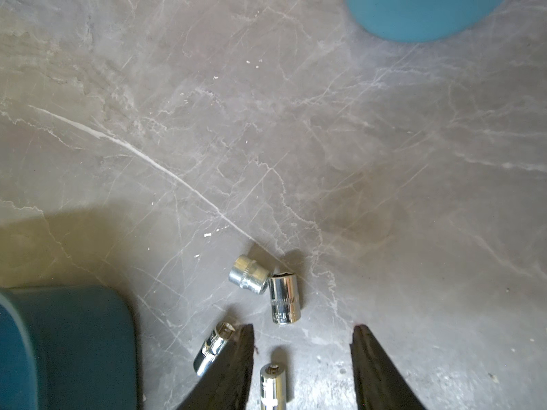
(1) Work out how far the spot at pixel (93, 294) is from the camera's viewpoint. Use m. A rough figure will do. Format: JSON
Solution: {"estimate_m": 0.19}
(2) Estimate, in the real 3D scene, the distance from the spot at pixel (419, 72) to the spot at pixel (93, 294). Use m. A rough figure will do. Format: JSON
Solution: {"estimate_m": 0.27}
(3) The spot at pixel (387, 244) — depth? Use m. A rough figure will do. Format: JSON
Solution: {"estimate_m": 0.13}
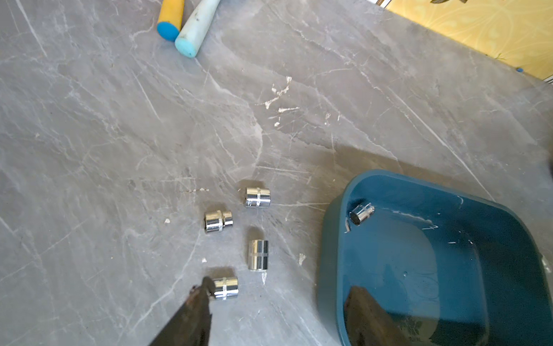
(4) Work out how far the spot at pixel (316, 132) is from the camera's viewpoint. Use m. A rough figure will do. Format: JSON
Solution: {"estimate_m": 0.30}
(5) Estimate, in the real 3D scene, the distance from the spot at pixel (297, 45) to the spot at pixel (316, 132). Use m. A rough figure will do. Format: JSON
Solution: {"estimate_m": 0.13}
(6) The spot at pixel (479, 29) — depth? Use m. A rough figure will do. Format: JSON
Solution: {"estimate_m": 0.46}
